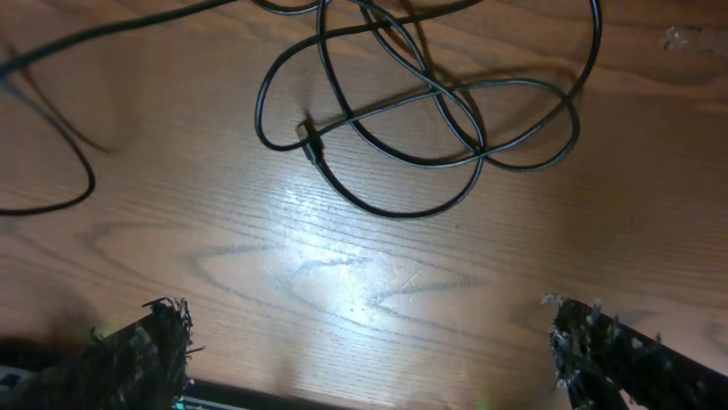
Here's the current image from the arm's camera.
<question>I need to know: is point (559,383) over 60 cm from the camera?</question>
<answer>No</answer>
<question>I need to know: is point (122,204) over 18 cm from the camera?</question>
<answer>Yes</answer>
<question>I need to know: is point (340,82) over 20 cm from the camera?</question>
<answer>Yes</answer>
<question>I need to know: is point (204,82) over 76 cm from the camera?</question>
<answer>No</answer>
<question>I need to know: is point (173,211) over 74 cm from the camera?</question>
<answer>No</answer>
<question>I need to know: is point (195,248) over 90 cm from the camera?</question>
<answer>No</answer>
